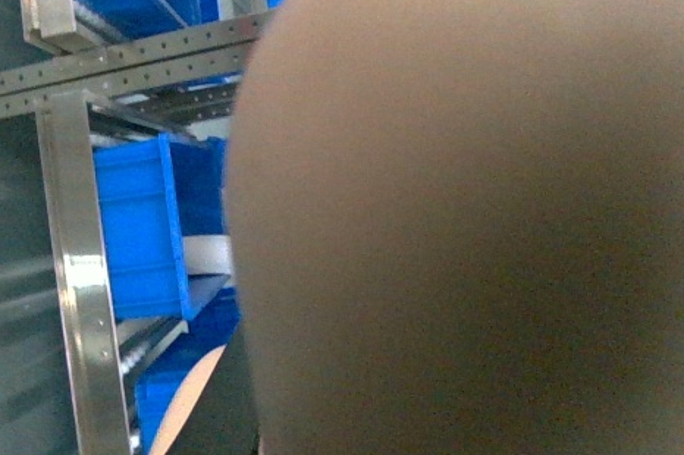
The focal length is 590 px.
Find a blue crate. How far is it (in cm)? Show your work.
Position in the image: (162, 182)
Endpoints: (158, 137), (162, 314)
Size in the image = √((162 - 158)² + (314 - 137)²) = 177 px
Physical size ≈ 32.8 cm
Distance from the camera = focal length · physical size / size in the image = 590 · 32.8 / 177 = 109.3 cm
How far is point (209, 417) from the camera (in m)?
0.08
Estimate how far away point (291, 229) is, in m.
0.06
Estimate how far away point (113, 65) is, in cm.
123.2
